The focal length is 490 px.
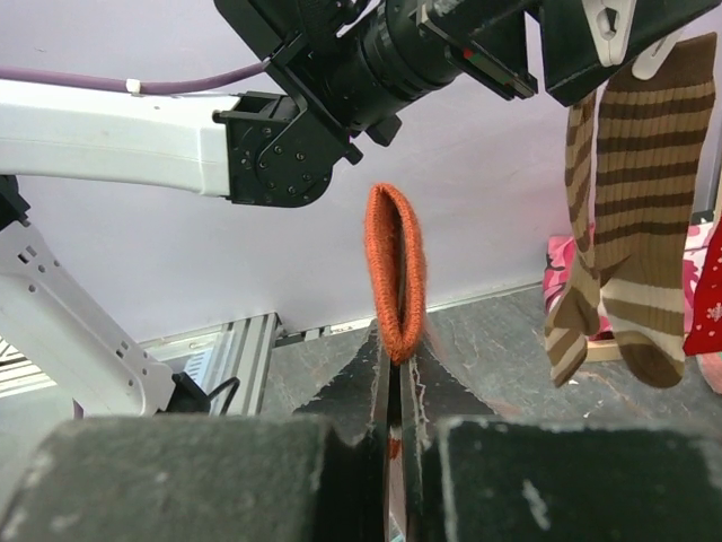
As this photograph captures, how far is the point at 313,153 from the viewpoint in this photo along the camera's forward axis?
304 millimetres

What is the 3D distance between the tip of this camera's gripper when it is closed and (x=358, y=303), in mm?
655

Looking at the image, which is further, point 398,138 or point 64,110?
point 398,138

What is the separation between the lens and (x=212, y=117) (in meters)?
0.304

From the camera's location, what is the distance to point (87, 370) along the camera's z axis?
0.423 metres

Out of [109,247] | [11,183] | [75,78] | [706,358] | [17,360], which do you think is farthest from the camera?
[17,360]

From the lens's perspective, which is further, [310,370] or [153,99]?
[310,370]

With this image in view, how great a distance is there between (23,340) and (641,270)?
1.503 feet

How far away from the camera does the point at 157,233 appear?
729 mm

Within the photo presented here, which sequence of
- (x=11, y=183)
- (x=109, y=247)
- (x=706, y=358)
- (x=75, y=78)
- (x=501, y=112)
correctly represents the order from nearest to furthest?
(x=75, y=78) < (x=11, y=183) < (x=706, y=358) < (x=501, y=112) < (x=109, y=247)

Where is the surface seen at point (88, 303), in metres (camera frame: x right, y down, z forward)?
(-0.226, 0.027, 0.427)

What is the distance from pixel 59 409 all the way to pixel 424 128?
0.667 metres

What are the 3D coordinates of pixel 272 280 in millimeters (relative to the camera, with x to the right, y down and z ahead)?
(-136, 15, 777)

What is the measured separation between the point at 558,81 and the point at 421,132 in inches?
17.09

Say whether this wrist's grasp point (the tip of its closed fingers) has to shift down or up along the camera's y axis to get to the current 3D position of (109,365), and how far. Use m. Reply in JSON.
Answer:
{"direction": "down", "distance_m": 0.063}

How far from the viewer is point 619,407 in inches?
19.43

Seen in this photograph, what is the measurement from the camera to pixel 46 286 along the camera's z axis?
1.296ft

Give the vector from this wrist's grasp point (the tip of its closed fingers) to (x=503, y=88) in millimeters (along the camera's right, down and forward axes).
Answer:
(60, -109, 90)

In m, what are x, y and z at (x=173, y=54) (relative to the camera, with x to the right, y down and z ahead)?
(-0.222, -0.258, 0.602)

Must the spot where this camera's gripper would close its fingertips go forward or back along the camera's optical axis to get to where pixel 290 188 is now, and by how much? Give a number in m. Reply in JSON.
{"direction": "forward", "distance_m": 0.168}

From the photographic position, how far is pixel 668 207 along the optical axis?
284 millimetres

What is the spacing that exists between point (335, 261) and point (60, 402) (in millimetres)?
462

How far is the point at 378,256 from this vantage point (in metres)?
0.133

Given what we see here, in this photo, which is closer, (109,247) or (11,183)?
(11,183)

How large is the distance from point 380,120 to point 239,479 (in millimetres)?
304

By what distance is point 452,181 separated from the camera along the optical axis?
692 mm

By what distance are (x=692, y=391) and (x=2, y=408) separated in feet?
3.112
